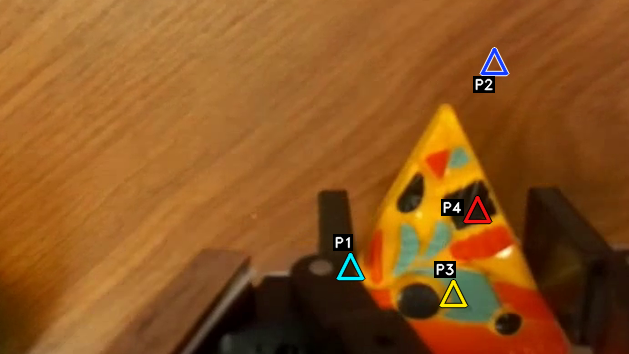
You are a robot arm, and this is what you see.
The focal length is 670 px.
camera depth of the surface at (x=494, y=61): 18.6 centimetres.
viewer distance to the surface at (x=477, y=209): 15.9 centimetres.
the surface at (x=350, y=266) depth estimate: 12.8 centimetres.
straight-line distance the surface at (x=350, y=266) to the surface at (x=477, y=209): 4.6 centimetres.
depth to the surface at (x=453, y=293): 15.5 centimetres.
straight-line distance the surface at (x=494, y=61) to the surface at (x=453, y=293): 7.0 centimetres.
